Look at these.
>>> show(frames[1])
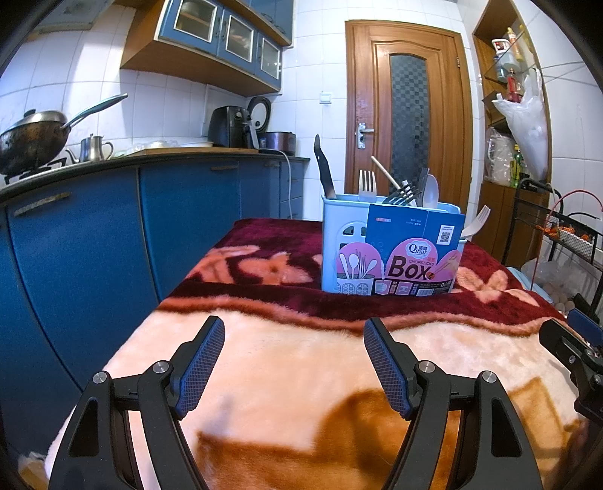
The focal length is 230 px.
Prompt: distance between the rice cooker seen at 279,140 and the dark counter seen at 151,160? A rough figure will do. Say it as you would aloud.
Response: Nine hundred ninety-one millimetres

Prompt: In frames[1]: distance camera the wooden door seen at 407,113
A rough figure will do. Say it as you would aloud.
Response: One thousand one hundred fifty-seven millimetres

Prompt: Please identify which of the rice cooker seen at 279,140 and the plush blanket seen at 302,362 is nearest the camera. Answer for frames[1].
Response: The plush blanket

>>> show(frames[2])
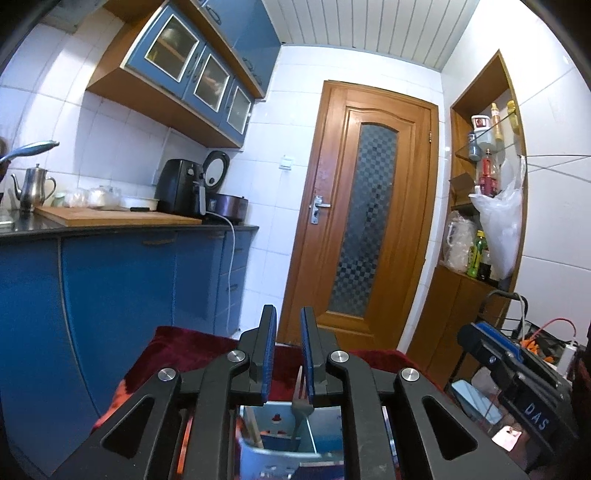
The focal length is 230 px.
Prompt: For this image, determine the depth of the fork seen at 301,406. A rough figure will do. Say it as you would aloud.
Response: One hundred eighty-three millimetres

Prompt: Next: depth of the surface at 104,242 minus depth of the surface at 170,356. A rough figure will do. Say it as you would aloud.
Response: One hundred three millimetres

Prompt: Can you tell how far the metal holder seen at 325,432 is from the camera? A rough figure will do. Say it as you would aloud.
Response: One hundred ninety-one millimetres

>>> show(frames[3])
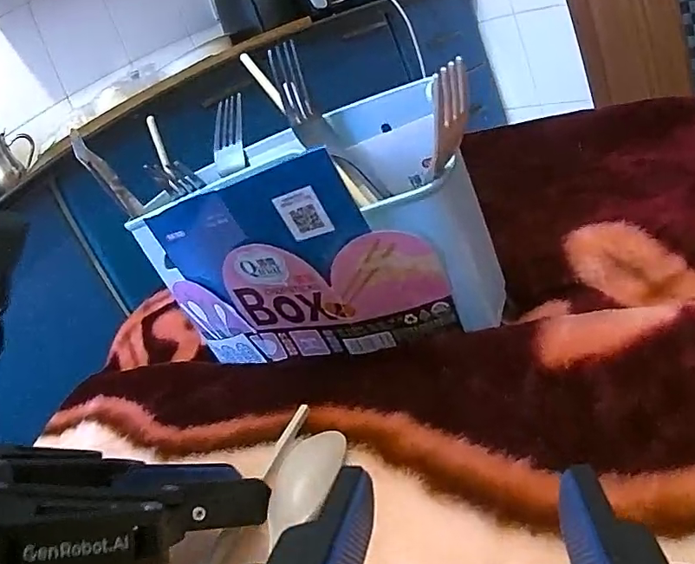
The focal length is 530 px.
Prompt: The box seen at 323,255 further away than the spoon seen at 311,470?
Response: Yes

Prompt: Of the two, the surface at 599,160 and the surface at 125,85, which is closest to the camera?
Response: The surface at 599,160

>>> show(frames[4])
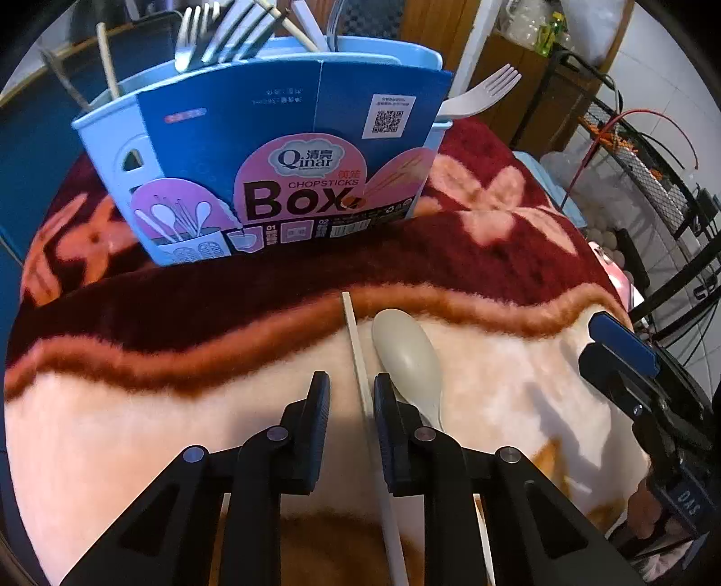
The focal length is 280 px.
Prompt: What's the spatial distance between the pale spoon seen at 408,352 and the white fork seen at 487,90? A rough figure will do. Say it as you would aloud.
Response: One hundred forty-nine millimetres

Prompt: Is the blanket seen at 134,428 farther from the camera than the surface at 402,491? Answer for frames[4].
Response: Yes

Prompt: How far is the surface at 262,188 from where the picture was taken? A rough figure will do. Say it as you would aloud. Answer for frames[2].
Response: One thousand four hundred eighty-five millimetres

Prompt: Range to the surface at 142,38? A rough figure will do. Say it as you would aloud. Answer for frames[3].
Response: One thousand two hundred sixty-three millimetres

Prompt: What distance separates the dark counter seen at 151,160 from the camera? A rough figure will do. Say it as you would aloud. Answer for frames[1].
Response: Four hundred ninety-six millimetres

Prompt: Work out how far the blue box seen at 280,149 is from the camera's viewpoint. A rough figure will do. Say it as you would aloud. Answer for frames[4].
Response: Ninety-five millimetres

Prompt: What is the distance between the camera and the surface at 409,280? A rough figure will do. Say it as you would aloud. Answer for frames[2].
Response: One thousand three hundred forty-two millimetres

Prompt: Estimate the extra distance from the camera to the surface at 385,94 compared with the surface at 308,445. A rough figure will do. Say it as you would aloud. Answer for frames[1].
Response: One thousand forty-five millimetres

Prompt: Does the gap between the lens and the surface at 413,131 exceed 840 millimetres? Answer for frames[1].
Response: Yes

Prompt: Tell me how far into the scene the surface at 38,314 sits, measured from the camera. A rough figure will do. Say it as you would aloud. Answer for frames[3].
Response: Seven hundred eleven millimetres

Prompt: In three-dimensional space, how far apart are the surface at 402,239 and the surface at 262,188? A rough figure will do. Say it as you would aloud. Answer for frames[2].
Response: Nine hundred seventy-five millimetres

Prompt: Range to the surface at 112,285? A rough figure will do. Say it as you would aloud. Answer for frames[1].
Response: Four hundred sixty-two millimetres

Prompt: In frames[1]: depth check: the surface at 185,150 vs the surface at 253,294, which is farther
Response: The surface at 185,150

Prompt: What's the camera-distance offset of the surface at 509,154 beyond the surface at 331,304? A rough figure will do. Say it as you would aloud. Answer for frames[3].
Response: One hundred seventy-five millimetres

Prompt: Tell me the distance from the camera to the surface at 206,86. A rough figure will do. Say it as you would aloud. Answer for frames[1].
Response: One thousand ninety-three millimetres

